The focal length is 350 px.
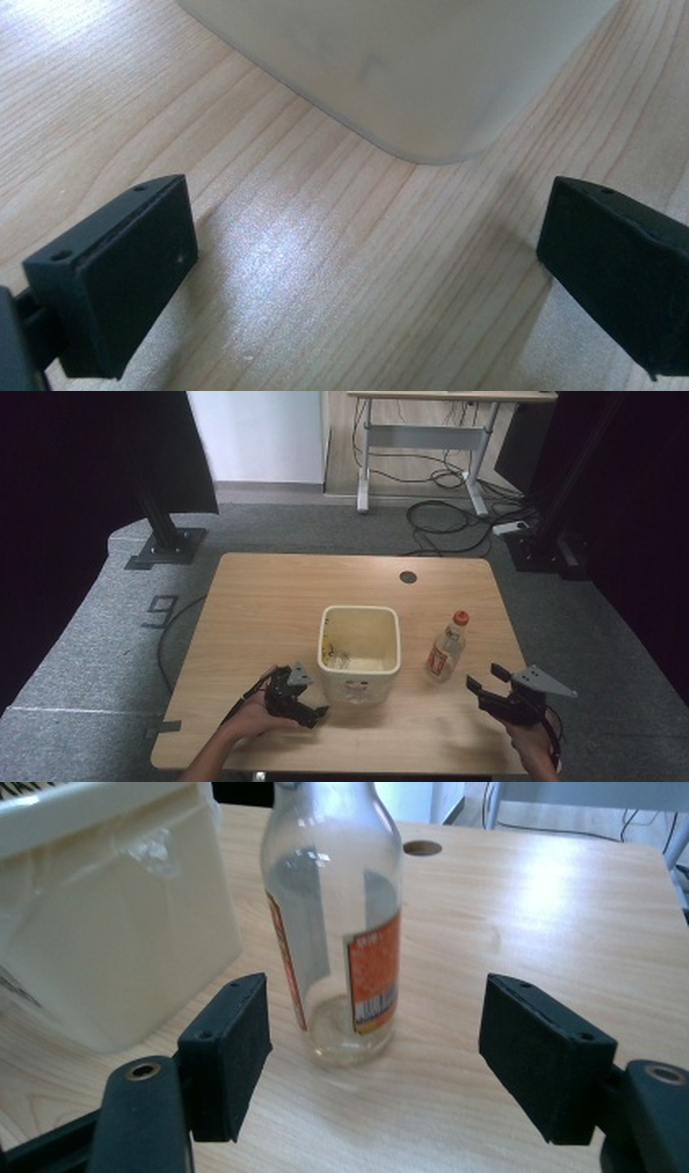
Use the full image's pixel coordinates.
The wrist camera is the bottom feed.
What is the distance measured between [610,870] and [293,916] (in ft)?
1.232

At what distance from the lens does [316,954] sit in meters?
0.154

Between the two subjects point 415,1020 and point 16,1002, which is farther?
point 16,1002

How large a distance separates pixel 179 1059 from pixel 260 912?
0.294 meters

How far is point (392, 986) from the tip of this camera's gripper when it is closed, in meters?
0.072

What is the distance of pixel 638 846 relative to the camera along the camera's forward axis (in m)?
0.399

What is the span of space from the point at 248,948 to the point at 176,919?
81 millimetres

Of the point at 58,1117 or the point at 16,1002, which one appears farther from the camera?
the point at 16,1002

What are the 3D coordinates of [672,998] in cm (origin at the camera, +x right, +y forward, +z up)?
(21.7, 23.2, -1.4)

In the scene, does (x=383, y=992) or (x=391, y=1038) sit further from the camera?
(x=391, y=1038)

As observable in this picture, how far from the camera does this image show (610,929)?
0.949 ft

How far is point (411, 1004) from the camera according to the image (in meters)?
0.244

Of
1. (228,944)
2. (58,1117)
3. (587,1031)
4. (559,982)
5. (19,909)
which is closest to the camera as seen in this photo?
(587,1031)

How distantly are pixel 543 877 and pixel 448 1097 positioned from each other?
0.282 m

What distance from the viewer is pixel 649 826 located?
1.829 meters

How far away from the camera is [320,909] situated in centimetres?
14.0

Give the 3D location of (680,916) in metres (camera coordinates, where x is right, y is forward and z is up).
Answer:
(0.284, 0.296, 0.051)

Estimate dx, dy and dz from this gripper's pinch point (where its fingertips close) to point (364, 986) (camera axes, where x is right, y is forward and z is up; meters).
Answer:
(0.001, 0.054, 0.002)

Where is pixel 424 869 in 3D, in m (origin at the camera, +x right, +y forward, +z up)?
(0.090, 0.394, 0.120)

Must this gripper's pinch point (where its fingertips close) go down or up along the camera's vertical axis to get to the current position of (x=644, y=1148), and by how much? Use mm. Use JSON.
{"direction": "down", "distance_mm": 19}

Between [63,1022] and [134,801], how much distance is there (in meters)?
0.132

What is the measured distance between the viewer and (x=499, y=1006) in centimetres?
8.9

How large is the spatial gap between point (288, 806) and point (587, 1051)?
11.8 centimetres

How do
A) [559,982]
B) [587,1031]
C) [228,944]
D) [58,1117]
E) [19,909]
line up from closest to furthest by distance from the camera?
1. [587,1031]
2. [19,909]
3. [58,1117]
4. [559,982]
5. [228,944]

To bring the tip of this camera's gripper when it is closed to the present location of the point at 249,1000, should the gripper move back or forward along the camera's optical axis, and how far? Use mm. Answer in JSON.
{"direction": "back", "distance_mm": 28}

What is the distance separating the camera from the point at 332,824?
0.127m

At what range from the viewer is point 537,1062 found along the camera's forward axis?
7.6 centimetres
